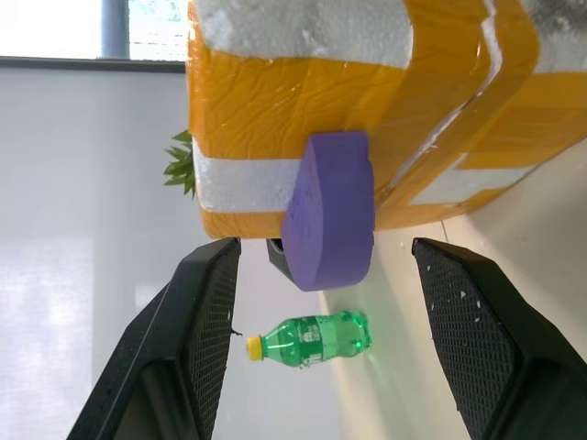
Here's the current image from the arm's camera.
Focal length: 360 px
(1) Okay, pixel (x=350, y=316) versus pixel (x=506, y=386): which one's closer to the camera?
Solution: pixel (x=506, y=386)
(2) From the camera's point of view, which is nearer: pixel (x=440, y=299) or pixel (x=248, y=229)?
Solution: pixel (x=440, y=299)
(3) Pixel (x=350, y=316) is how far from pixel (x=248, y=229) in mm? Number only.
Solution: 357
